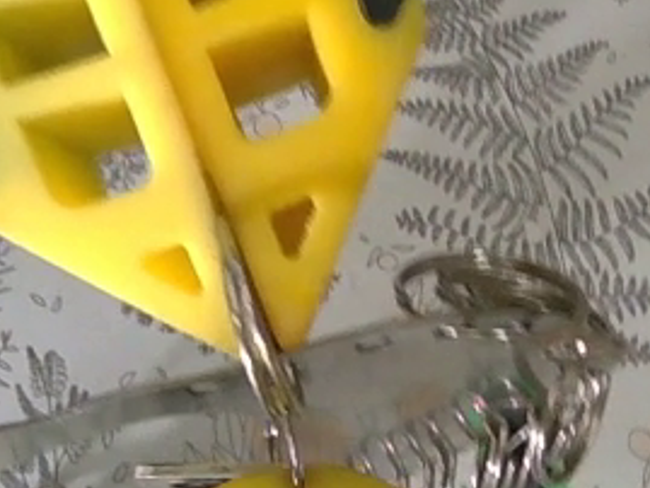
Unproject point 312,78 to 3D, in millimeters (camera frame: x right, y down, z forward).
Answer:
(-1, -18, 99)

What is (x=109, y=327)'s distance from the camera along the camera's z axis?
0.879ft

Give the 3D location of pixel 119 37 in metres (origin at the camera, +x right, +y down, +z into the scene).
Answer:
(-0.019, -0.019, 0.085)

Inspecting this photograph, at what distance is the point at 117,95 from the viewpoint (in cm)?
8.7

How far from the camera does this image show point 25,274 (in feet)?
0.89

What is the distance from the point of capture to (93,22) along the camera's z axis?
9.0 cm

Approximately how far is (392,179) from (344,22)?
208 millimetres

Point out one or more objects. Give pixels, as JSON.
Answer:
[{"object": "keyring", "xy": [27, 462]}]

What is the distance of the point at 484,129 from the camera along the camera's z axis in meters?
0.31

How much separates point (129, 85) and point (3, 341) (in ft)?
0.64

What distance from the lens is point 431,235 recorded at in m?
0.29

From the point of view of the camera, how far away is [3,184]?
0.09 m

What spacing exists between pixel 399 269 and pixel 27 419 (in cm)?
11.3

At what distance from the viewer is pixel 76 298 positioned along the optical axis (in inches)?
10.62
